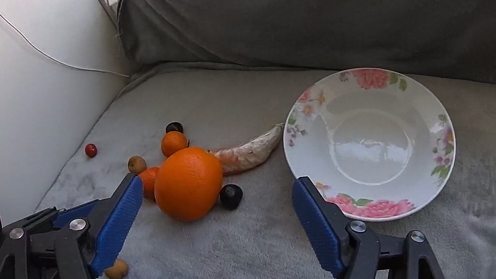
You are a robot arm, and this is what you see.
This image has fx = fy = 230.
**How broad is the dark round fruit?**
0.9 in

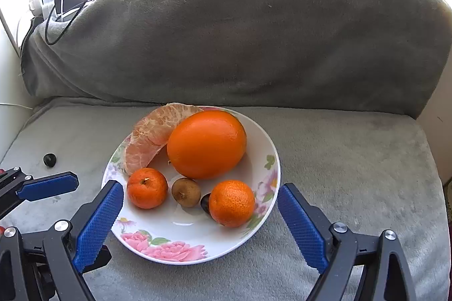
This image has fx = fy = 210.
**How broad is the brown fruit?**
1.2 in

